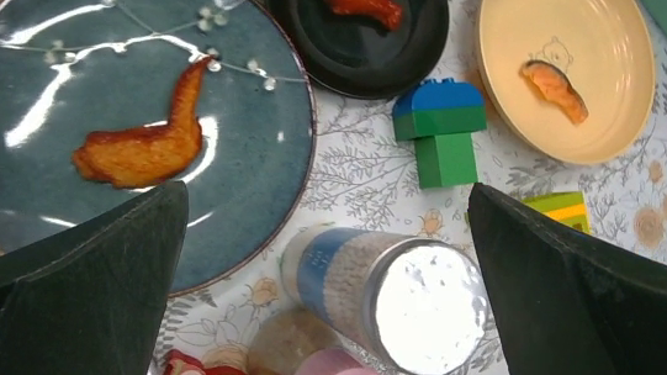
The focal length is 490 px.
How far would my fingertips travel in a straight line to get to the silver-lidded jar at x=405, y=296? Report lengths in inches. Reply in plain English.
My estimate: 3.1 in.
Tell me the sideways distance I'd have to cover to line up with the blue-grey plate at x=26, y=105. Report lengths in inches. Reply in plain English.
Probably 7.1 in to the left.
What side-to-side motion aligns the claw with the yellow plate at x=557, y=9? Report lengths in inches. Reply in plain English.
Probably 8.3 in to the right.
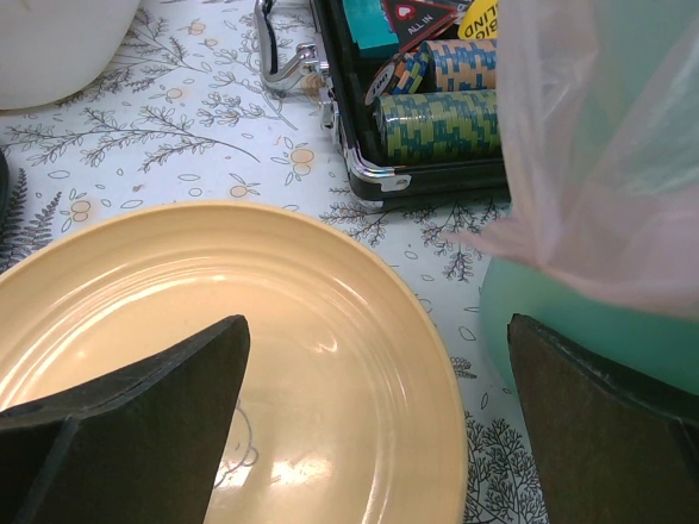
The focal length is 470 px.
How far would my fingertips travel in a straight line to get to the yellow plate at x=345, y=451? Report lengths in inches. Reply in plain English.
My estimate: 2.5 in.
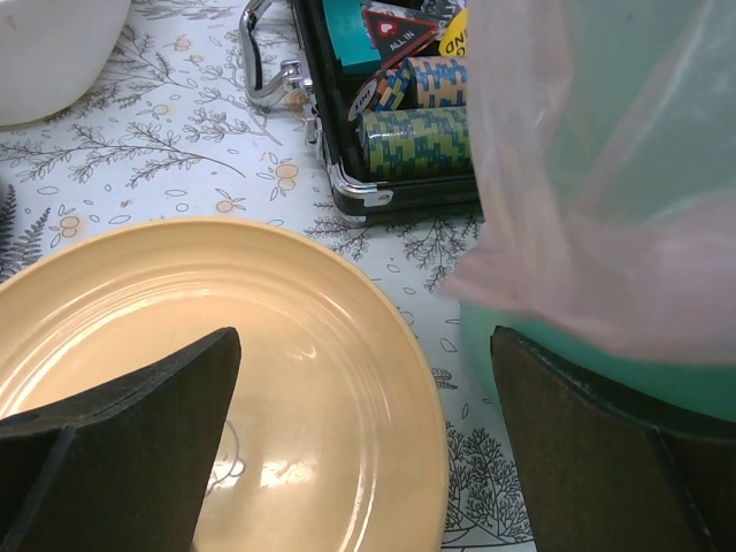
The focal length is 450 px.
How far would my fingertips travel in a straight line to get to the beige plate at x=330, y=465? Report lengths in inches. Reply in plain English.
My estimate: 2.6 in.
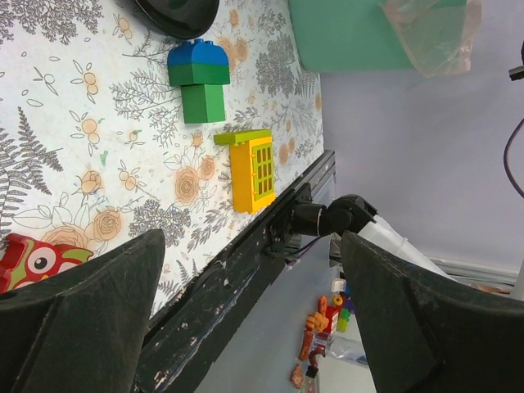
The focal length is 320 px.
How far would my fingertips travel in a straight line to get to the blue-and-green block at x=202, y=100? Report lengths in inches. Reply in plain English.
My estimate: 8.6 in.
